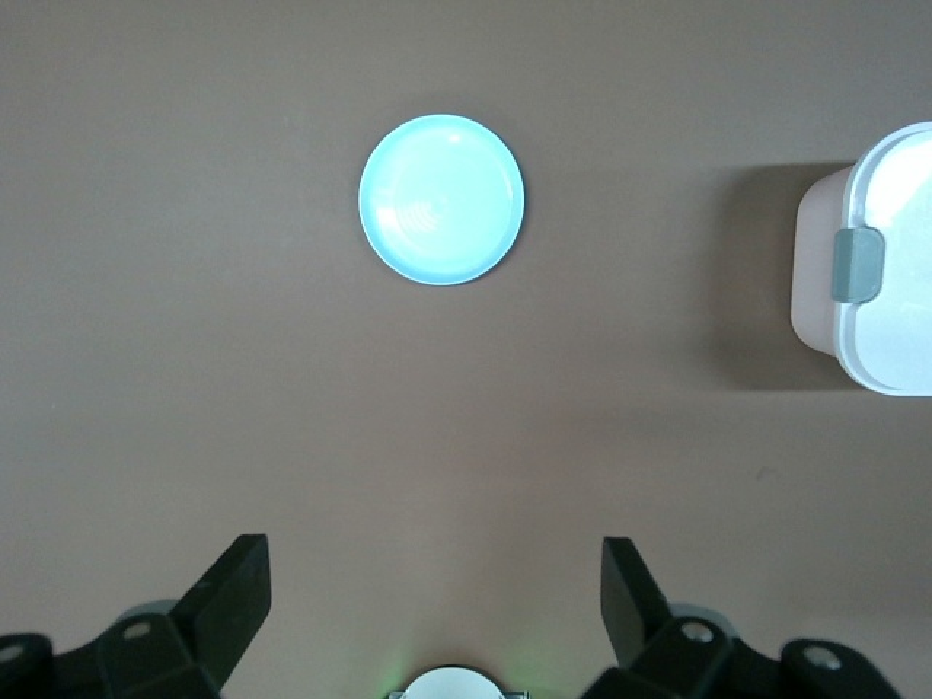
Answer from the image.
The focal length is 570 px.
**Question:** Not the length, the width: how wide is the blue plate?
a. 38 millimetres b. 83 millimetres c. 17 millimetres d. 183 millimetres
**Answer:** d

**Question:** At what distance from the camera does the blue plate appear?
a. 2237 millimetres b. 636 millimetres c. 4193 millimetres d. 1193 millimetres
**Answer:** b

